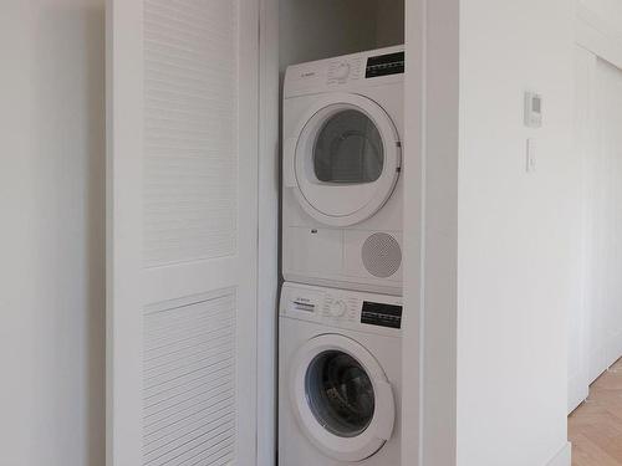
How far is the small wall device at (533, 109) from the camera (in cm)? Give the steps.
Opposite edges: (533, 92), (533, 127)
Real size ≈ 13.1 cm
Size in the image = 127 - 92 = 35 px
Focal length ≈ 530 px
Distance from the camera = focal length * real size / size in the image = 530 * 13.1 / 35 = 198.4 cm
